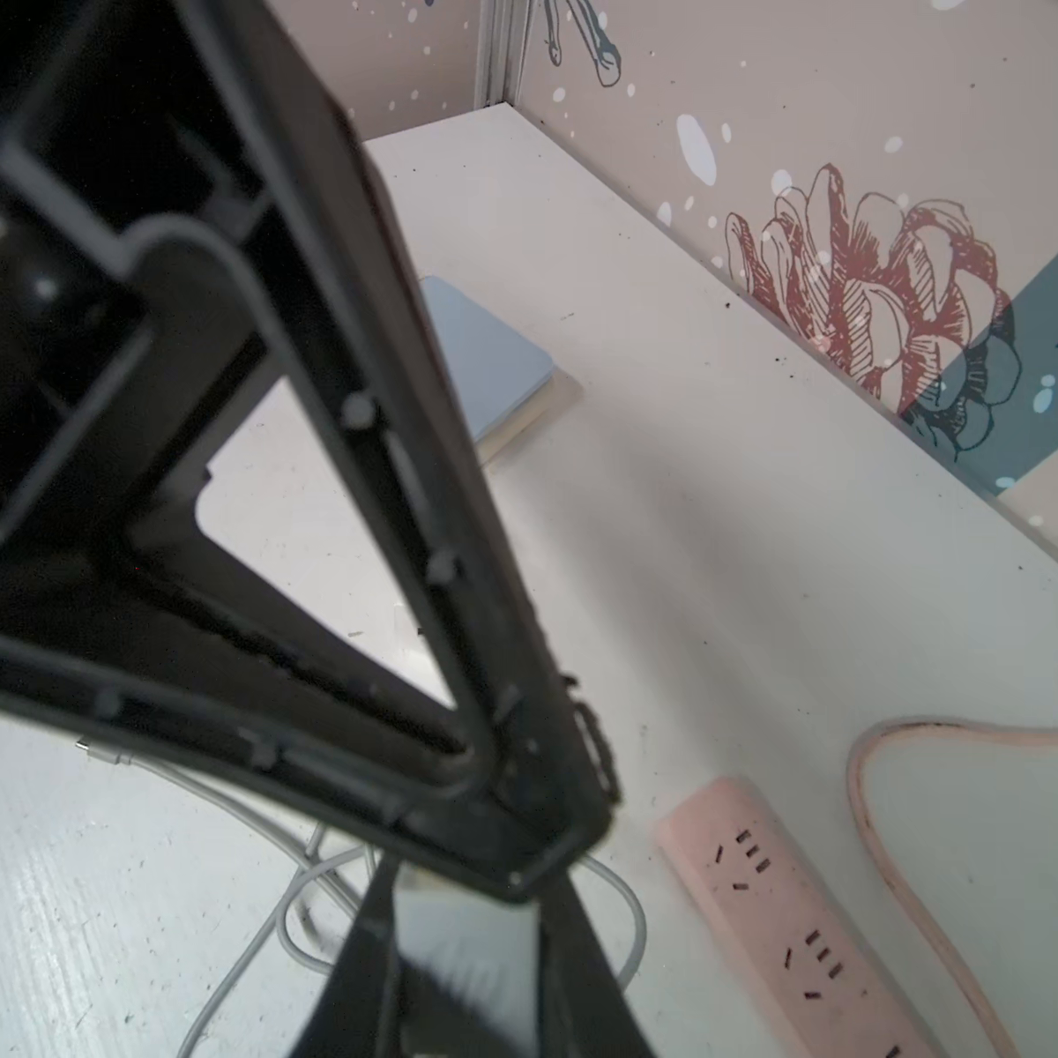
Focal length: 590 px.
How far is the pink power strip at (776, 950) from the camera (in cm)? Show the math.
Real span ≈ 4.9 cm
Edges: (744, 973), (835, 910)
Span in the image = √((835 - 744)² + (973 - 910)²) = 111 px
Depth = focal length × real span / span in the image = 590 × 4.9 / 111 = 26.0 cm
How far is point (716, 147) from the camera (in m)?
0.534
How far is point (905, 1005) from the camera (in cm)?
26.7
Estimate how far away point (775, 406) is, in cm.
45.3
